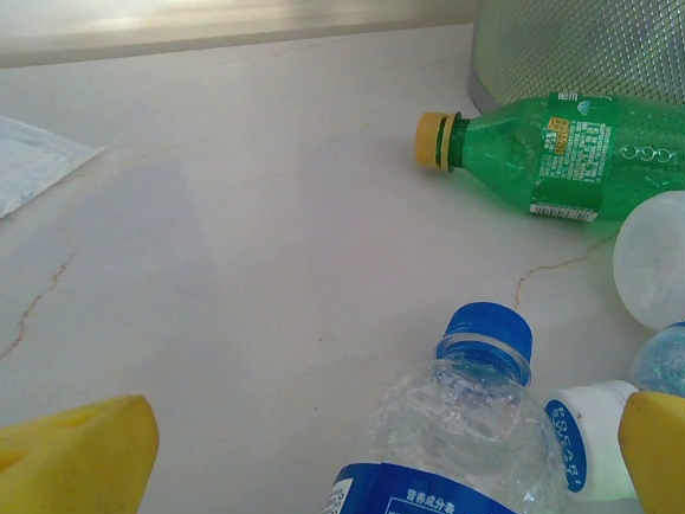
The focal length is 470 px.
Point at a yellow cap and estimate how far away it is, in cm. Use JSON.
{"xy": [431, 141], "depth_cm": 24.1}
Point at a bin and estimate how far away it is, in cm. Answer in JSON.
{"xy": [615, 20], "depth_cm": 21.3}
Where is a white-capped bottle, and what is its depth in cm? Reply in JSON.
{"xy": [586, 436], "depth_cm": 11.9}
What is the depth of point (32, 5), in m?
0.349
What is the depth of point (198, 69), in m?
0.351
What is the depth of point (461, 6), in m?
0.456
